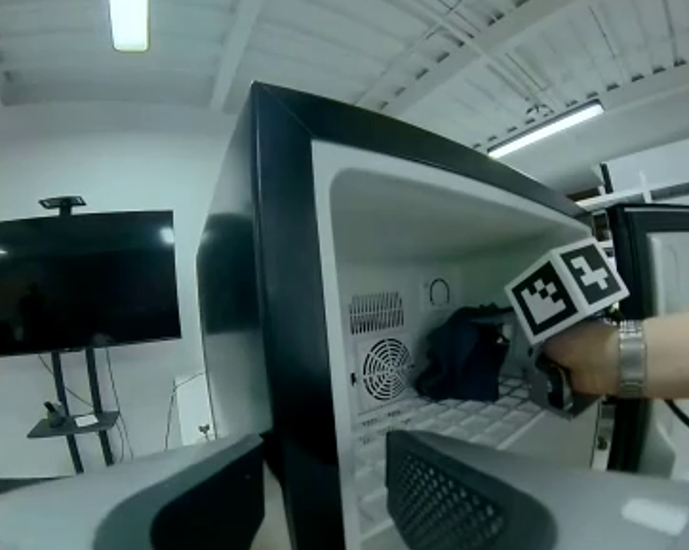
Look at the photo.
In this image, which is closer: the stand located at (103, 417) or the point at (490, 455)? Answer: That would be the point at (490, 455).
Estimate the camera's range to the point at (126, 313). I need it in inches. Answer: 48.1 in from the camera.
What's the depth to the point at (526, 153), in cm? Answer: The camera is 306.2 cm from the point at (526, 153).
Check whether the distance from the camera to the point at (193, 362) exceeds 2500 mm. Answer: No
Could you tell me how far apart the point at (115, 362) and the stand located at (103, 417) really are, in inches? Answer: It comes to 14.2 in.
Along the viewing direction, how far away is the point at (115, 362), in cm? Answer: I'd say 138.0 cm.
